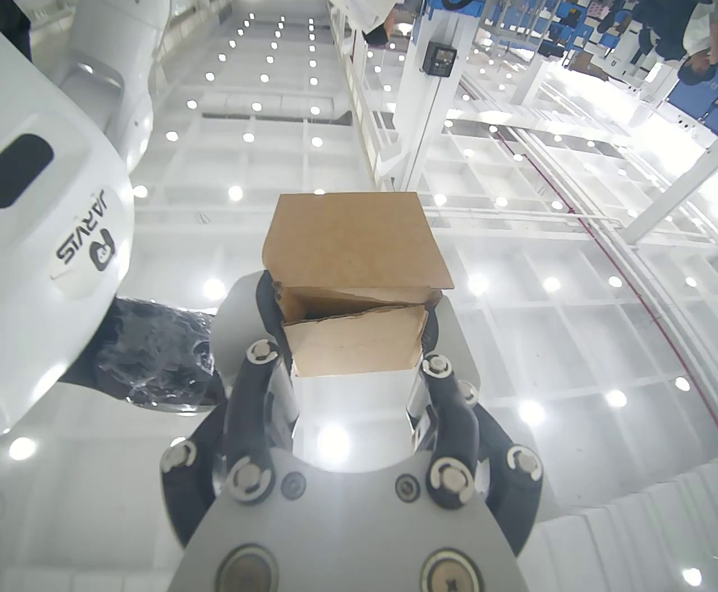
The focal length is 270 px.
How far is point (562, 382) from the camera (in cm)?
566.5
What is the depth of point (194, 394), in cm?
37.9
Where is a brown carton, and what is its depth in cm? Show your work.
Position in the image: (355, 266)
Opposite edges: (275, 287), (449, 274)
Apparent size = sqrt((449 - 275)^2 + (287 - 274)^2) = 174 px
Physical size: about 7.2 cm
Depth = focal length * physical size / apparent size = 270 * 7.2 / 174 = 11.2 cm
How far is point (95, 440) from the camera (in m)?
5.282
